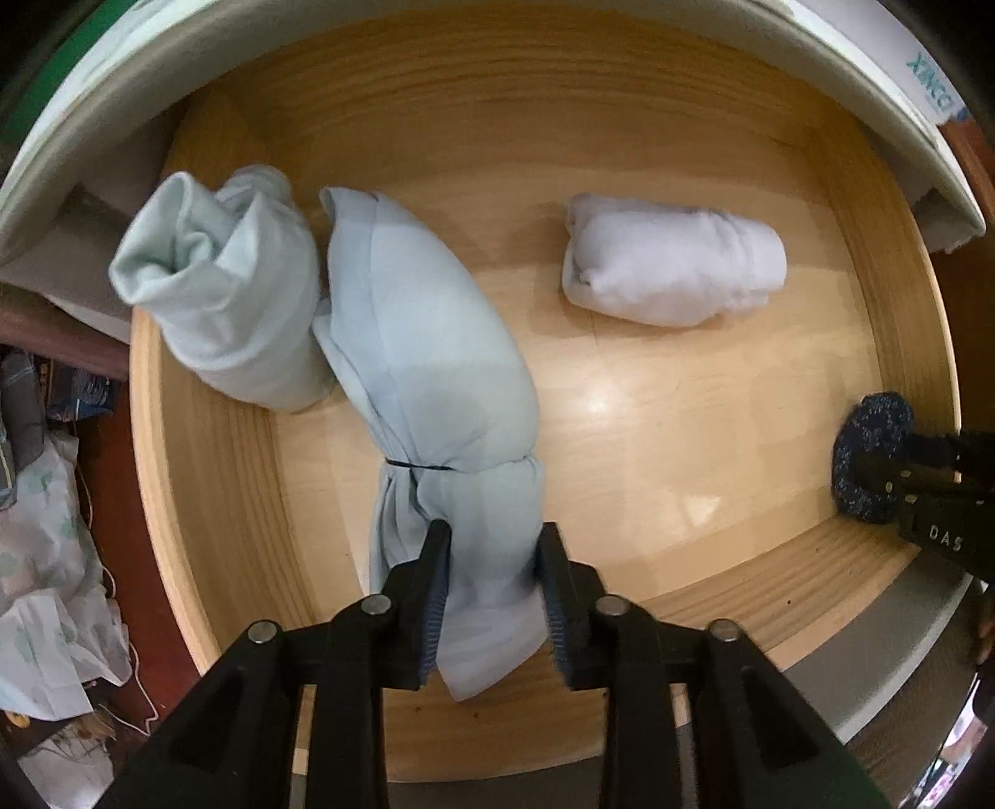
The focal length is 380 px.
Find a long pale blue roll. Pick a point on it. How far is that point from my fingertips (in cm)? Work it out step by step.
Where the fingertips would meet: at (490, 528), depth: about 13.1 cm
Long pale blue roll: at (423, 355), depth: about 10.9 cm
Forward = object depth - fingertip depth = 10.9 - 13.1 = -2.2 cm
Right of the fingertips: about -2.0 cm
Down from the fingertips: about -5.6 cm
Distance = sqrt(forward^2 + right^2 + down^2) = sqrt((-2.2)^2 + (-2.0)^2 + (-5.6)^2) = 6.3 cm
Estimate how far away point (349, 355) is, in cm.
10.8
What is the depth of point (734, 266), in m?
0.100
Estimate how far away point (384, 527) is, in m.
0.112
